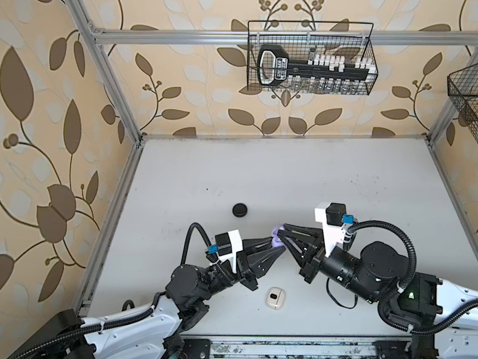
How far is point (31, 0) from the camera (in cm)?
73.5
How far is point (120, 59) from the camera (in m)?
1.011
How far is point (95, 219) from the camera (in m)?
0.991
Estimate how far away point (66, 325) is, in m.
0.461
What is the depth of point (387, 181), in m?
1.091
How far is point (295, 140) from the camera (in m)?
1.233
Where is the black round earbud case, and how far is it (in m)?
(239, 210), 1.010 m
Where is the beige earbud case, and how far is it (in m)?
(275, 298), 0.818 m
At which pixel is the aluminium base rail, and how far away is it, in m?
(222, 354), 0.761 m
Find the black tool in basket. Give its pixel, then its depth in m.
(274, 67), 0.852 m
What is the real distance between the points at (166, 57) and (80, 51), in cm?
24.3
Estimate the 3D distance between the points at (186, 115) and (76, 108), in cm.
37.9
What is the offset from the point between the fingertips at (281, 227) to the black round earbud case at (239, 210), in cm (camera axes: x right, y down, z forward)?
-11.4, 1.8, 40.1
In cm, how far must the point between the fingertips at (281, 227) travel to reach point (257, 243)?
6.4
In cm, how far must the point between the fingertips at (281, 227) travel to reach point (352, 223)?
15.1
